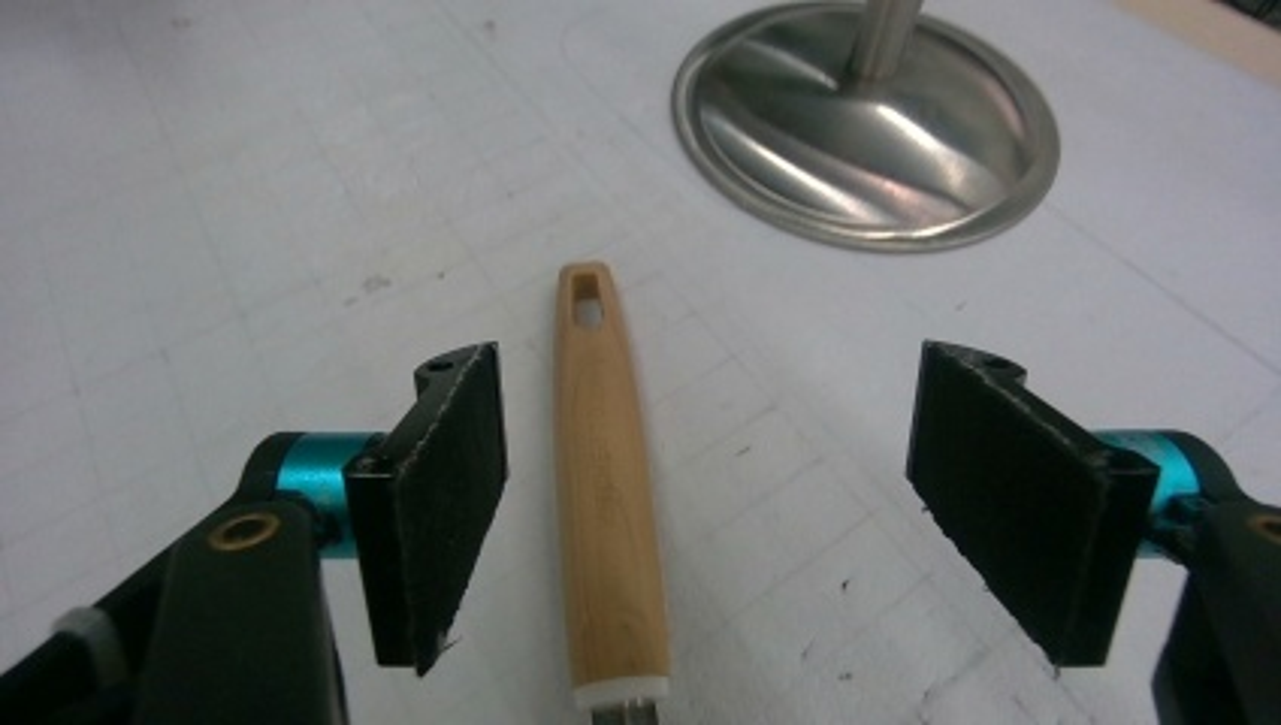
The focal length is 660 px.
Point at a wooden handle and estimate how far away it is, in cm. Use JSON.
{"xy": [614, 608], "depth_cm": 13.7}
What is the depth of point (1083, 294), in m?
0.207
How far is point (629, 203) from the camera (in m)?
0.228
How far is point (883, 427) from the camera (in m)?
0.182
